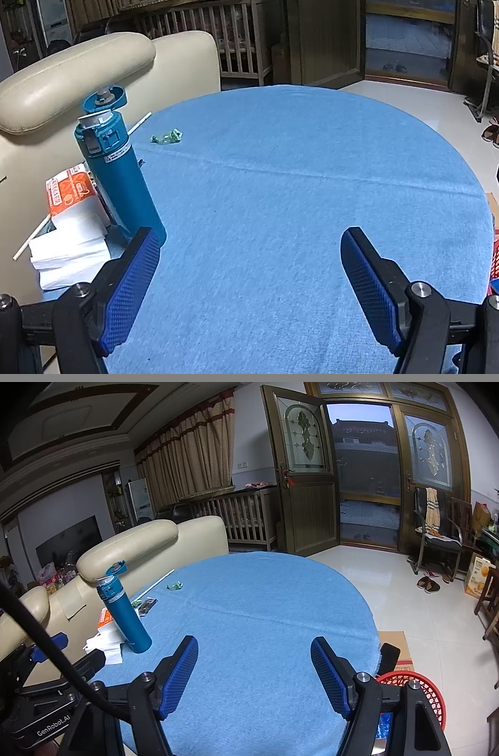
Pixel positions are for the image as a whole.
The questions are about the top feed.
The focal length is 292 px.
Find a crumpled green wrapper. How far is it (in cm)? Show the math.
Pixel: (166, 138)
Endpoints: (151, 142), (182, 134)
Apparent size = √((182 - 151)² + (142 - 134)²) = 32 px
True size ≈ 7.9 cm
Depth = focal length · true size / apparent size = 292 · 7.9 / 32 = 72.1 cm
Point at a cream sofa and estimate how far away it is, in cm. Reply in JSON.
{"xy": [26, 94], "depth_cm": 45.1}
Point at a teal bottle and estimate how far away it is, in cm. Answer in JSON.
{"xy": [118, 171], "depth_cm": 30.6}
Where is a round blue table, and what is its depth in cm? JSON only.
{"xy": [296, 185], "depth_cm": 50.1}
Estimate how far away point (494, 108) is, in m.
1.986
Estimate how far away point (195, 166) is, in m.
0.577
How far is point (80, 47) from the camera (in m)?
0.616
